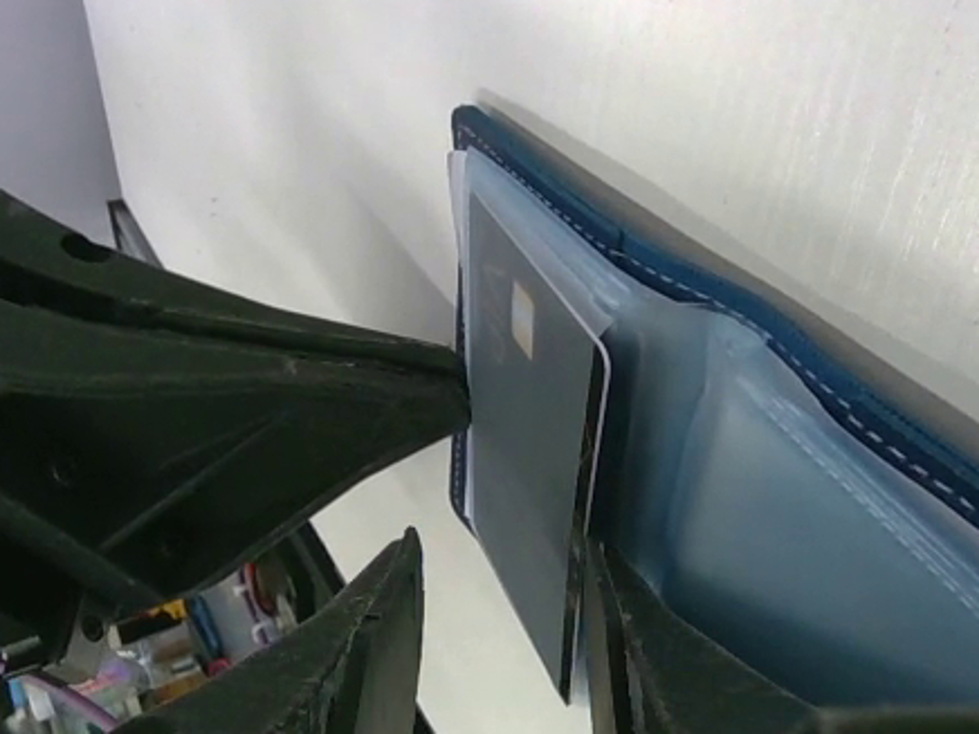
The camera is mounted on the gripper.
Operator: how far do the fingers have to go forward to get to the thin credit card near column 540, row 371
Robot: around 0.02 m
